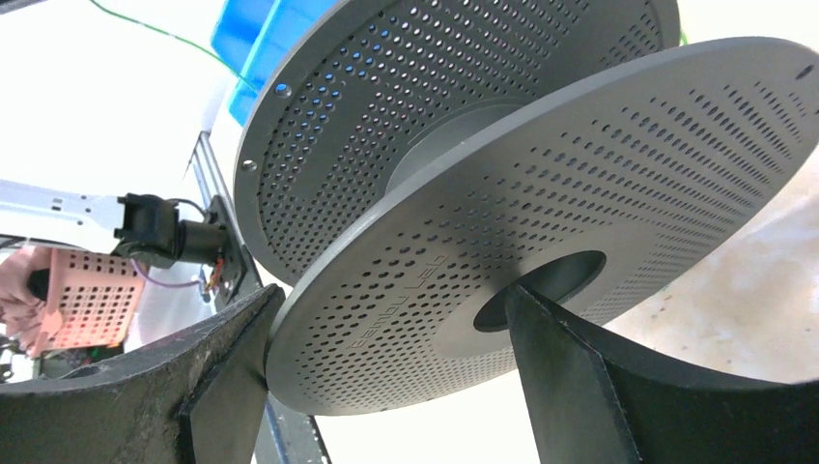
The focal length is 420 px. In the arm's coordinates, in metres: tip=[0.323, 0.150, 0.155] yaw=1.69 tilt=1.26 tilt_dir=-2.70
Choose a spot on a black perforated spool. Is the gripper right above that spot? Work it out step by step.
Black perforated spool: pixel (405, 68)
Where the gripper would land: (568, 313)
Error right in the image ≈ 0.012 m (measured in the arm's xy plane; from this camera angle, the point appears left of the landing spot)
Error up in the image ≈ 0.082 m
Image right, in the arm's axes = (cos(yaw), sin(yaw)) = (cos(1.69), sin(1.69)) = (-0.119, 0.993)
Image up, in the arm's axes = (-sin(yaw), cos(yaw)) = (-0.993, -0.119)
Move = error right · image right + error up · image up = 0.012 · (-0.119, 0.993) + 0.082 · (-0.993, -0.119) = (-0.083, 0.002) m
Goal = tip + move = (0.323, 0.150) + (-0.083, 0.002) = (0.240, 0.152) m
Length of the move = √((-0.083)² + 0.002²) = 0.083 m
Lined up (within 0.02 m)? 0.083 ≥ 0.02, so no
